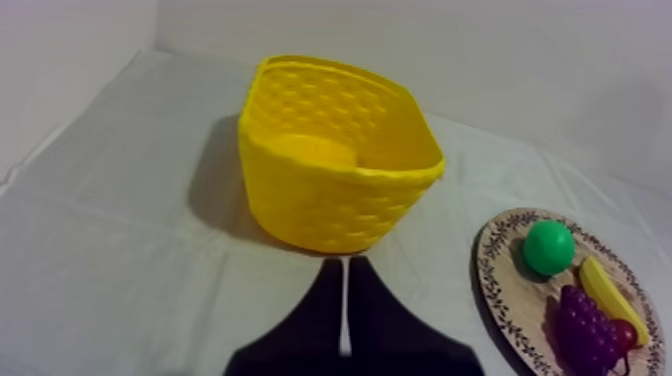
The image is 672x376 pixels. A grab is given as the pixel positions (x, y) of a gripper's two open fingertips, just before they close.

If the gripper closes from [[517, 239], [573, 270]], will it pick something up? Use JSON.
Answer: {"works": true}

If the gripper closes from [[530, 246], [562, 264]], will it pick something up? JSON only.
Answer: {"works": false, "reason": "too_narrow"}

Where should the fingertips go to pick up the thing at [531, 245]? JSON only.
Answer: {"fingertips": [[523, 230], [569, 273]]}

